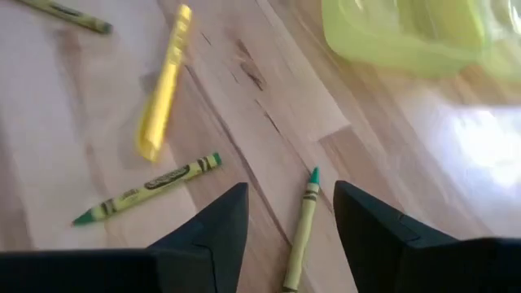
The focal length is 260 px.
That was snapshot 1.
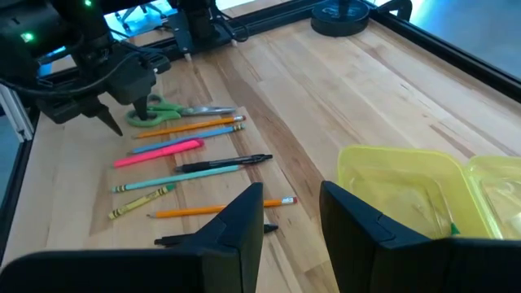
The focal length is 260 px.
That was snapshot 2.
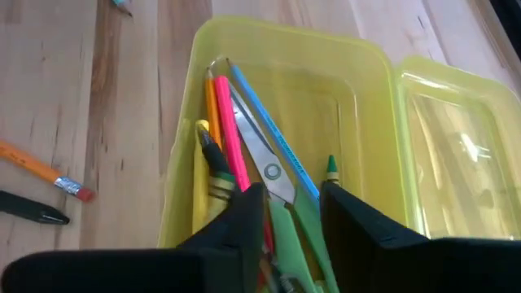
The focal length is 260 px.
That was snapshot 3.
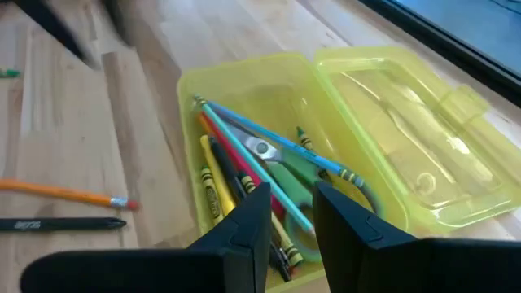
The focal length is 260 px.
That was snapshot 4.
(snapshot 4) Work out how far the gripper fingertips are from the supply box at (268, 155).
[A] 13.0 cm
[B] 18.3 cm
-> A
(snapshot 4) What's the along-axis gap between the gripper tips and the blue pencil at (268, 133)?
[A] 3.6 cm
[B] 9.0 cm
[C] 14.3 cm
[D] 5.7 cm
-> C
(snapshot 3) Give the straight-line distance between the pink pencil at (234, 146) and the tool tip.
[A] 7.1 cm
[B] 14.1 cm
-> A
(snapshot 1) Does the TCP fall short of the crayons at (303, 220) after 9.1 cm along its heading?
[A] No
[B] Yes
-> A
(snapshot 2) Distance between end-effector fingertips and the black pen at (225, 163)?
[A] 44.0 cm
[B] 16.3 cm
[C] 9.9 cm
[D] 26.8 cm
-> D
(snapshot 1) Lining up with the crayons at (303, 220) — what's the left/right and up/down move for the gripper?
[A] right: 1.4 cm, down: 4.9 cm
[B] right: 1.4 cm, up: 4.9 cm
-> A
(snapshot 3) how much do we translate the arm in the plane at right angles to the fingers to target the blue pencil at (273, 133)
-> Left: 0.5 cm, up: 0.0 cm
